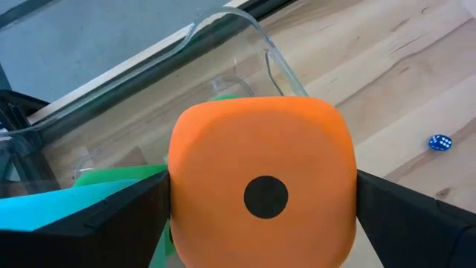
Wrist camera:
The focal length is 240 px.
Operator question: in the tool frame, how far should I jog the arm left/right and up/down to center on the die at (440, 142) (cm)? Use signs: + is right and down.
[20.3, 3.8]

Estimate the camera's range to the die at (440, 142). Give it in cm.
25.4

